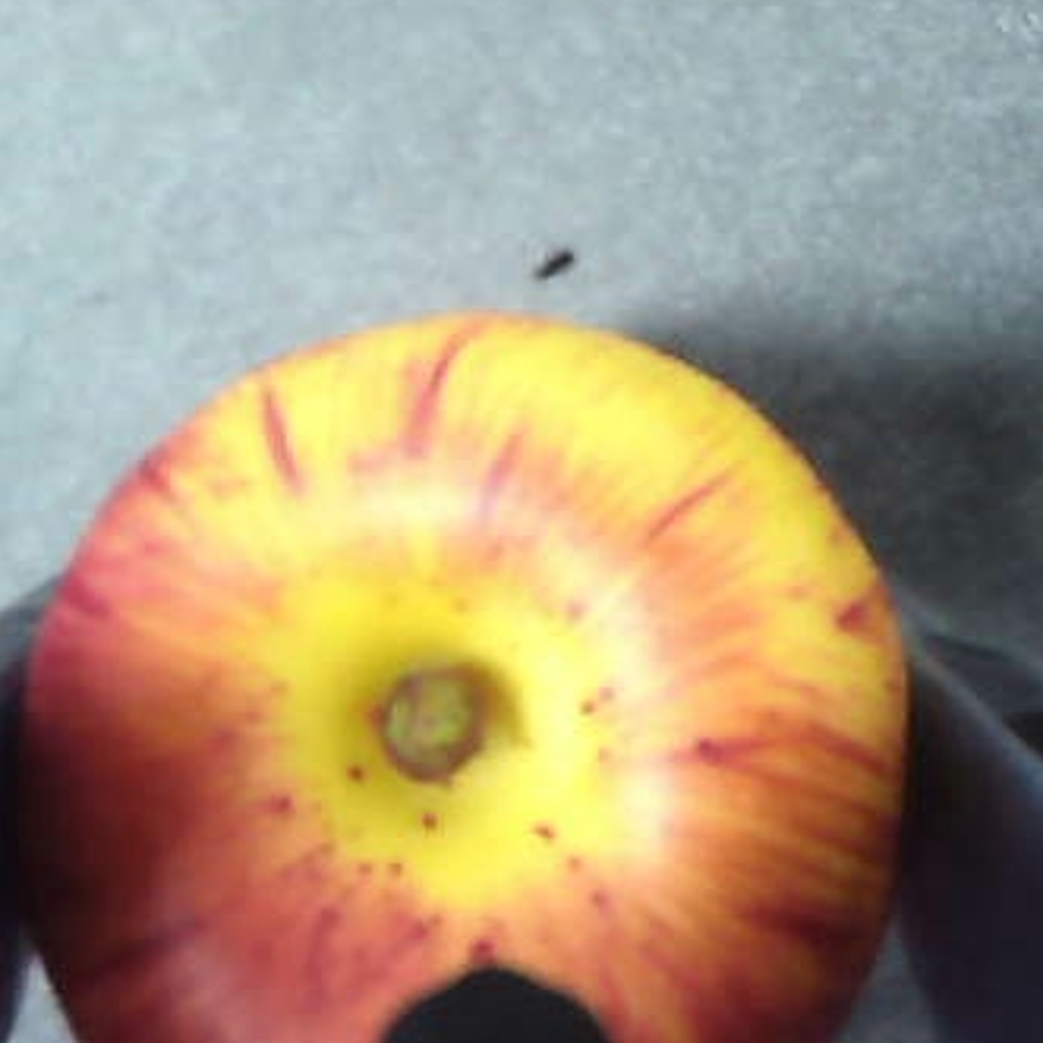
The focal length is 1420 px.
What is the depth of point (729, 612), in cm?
8.9
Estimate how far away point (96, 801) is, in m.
0.094
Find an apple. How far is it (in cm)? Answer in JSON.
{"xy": [471, 650], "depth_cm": 9.1}
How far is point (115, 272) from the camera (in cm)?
16.4
